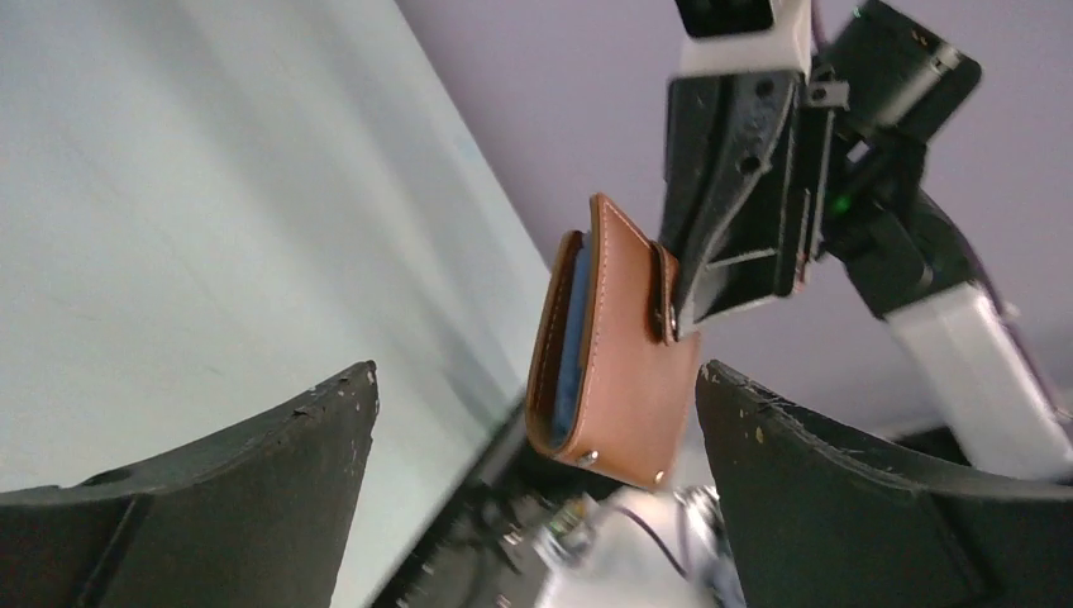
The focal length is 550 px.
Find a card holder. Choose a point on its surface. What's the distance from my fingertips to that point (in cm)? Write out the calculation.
Where the fingertips would meet: at (534, 375), depth: about 14.9 cm
Card holder: at (613, 370), depth: about 17.1 cm
Forward = object depth - fingertip depth = 17.1 - 14.9 = 2.2 cm
Right of the fingertips: about 2.4 cm
Down from the fingertips: about 0.1 cm
Distance = sqrt(forward^2 + right^2 + down^2) = sqrt(2.2^2 + 2.4^2 + 0.1^2) = 3.3 cm
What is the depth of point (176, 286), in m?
0.335
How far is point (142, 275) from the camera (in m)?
0.321
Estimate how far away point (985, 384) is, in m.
0.344
